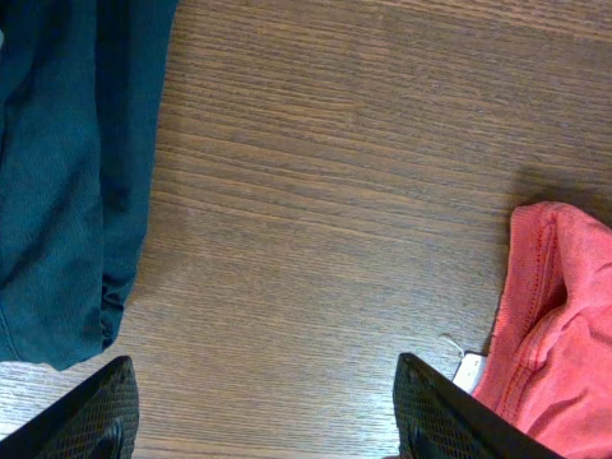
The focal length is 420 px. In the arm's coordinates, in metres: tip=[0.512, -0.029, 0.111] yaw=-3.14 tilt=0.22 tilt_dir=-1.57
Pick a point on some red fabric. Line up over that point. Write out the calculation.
Red fabric: pixel (578, 383)
Going straight down, the gripper lands at: (268, 243)
Error right in the picture ≈ 0.164 m
Error up in the picture ≈ -0.071 m
Picture right, in the arm's axes = (cos(yaw), sin(yaw)) = (cos(-3.14), sin(-3.14)) = (-1.000, -0.002)
Picture up, in the arm's axes = (-sin(yaw), cos(yaw)) = (0.002, -1.000)
Move = error right × picture right + error up × picture up = 0.164 × (-1.000, -0.002) + (-0.071) × (0.002, -1.000) = (-0.164, 0.071) m
Goal = tip + move = (0.512, -0.029) + (-0.164, 0.071) = (0.348, 0.042) m
Length of the move = √((-0.164)² + 0.071²) = 0.179 m
Lined up before the move (within 0.02 m)? 0.179 ≥ 0.02, so no
